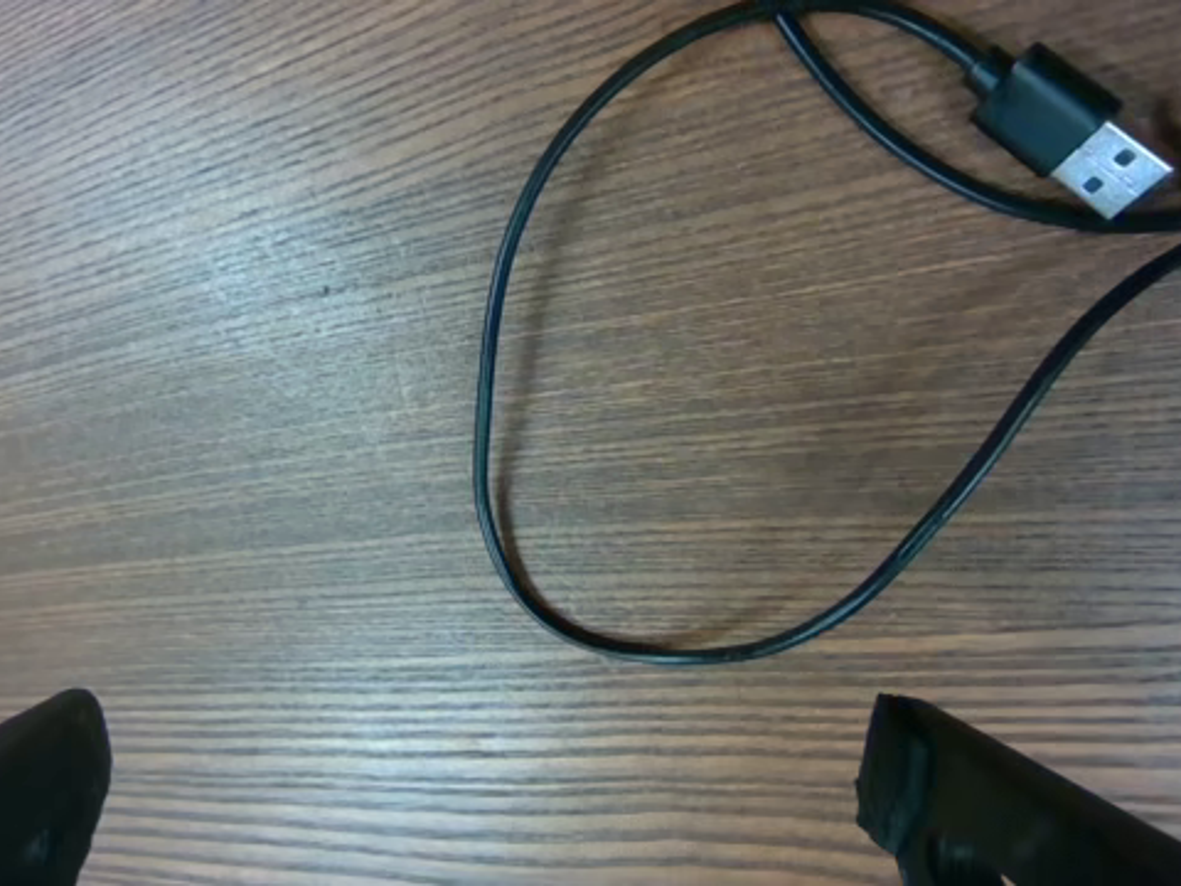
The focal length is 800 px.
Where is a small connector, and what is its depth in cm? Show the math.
Position in the image: (1049, 109)
Endpoints: (982, 61), (1147, 190)
Span in pixels = sqrt((1147 - 982)^2 + (190 - 61)^2) = 209 px
Actual span ≈ 3.4 cm
Distance from the camera = focal length * actual span / span in pixels = 800 * 3.4 / 209 = 13.0 cm
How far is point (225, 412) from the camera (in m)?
0.221
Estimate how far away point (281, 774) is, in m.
0.251
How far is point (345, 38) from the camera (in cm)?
18.1
